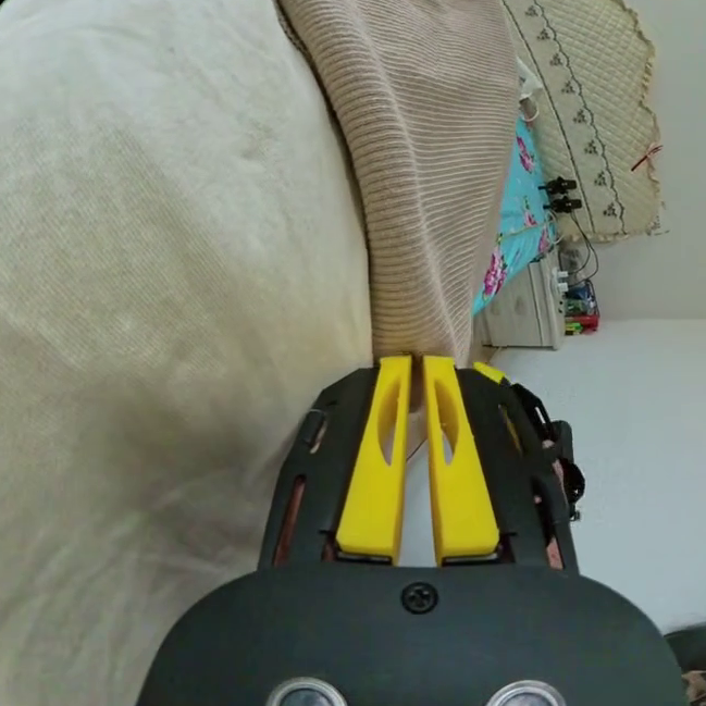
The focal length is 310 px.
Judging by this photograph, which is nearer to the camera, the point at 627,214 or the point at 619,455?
the point at 619,455

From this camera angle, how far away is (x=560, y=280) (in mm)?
1504

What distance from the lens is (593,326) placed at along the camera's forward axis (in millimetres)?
1657

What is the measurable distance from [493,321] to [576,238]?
0.788m

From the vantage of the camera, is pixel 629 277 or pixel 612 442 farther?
pixel 629 277

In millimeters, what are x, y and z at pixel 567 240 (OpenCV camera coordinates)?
(1307, -725, 1531)

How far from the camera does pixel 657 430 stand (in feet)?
2.645

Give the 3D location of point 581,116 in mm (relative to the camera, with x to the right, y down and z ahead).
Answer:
(1152, -1314, 1045)

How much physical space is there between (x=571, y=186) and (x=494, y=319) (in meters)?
0.989

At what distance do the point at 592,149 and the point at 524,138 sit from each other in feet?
1.327

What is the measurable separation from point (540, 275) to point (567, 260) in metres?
0.317

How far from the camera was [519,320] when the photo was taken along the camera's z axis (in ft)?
5.846

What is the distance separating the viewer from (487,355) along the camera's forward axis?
194.3cm

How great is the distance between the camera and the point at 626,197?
1.127m

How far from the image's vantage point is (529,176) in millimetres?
1201

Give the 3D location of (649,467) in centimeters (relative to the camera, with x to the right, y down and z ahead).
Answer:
(105.4, 41.6, 71.1)

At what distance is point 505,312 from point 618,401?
0.945 meters

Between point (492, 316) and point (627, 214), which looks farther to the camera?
point (492, 316)

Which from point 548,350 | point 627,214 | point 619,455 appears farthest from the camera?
point 548,350

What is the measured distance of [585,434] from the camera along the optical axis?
40.17 inches

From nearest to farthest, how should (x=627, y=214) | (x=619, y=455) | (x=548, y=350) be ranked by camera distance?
1. (x=619, y=455)
2. (x=627, y=214)
3. (x=548, y=350)

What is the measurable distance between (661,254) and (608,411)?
1.182 m

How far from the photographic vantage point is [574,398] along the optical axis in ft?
4.020
